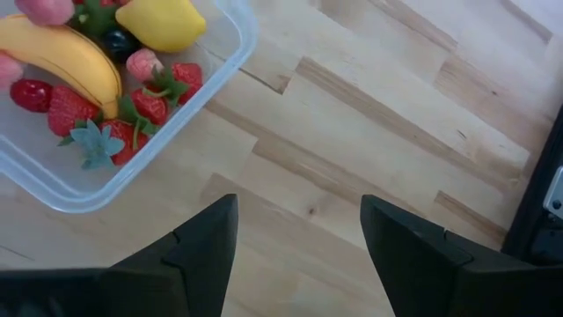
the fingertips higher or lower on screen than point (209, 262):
higher
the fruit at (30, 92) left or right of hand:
left
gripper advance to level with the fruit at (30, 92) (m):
0.10
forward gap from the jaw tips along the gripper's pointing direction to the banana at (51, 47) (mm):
108
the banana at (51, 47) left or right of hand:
left
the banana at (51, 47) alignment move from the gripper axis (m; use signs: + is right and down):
[-0.16, -0.06]
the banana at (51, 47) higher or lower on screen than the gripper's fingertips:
higher
